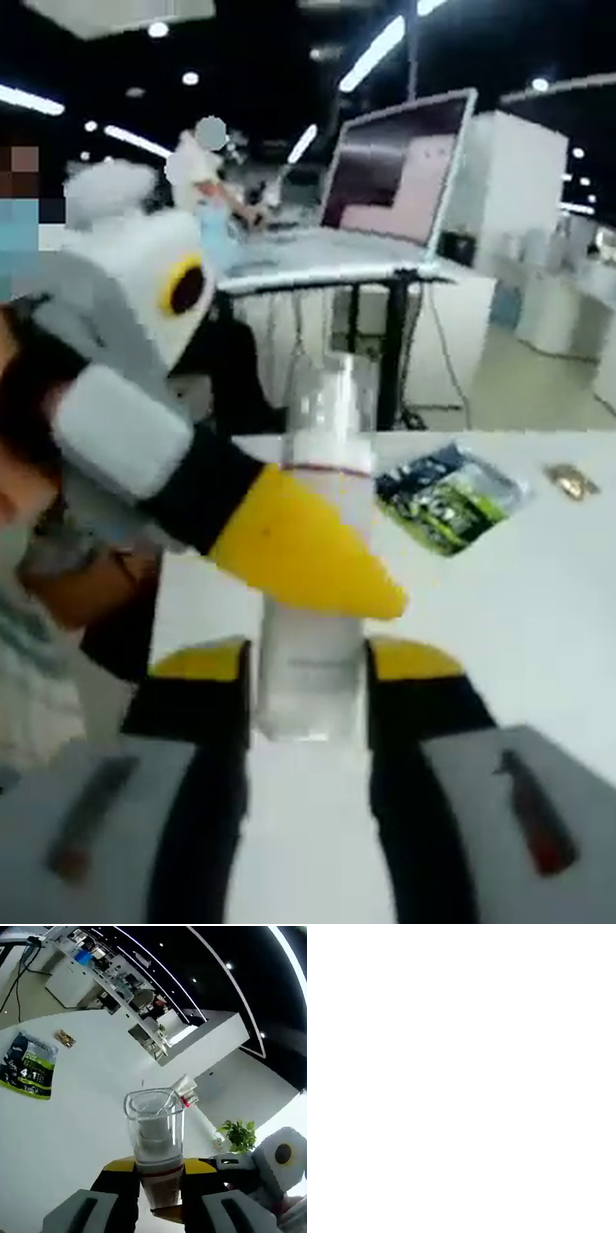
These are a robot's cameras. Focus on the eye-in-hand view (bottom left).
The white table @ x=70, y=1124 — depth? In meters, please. Estimated at 0.205 m.
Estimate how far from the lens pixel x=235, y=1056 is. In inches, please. Estimated at 136.4 in.
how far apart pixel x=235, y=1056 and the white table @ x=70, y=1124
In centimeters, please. Straight line: 411.1 cm.
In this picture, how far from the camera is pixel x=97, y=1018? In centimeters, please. About 67.3 cm.
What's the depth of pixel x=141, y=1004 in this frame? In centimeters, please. The camera is 401.4 cm from pixel x=141, y=1004.
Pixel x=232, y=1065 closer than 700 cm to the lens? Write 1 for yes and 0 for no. 1
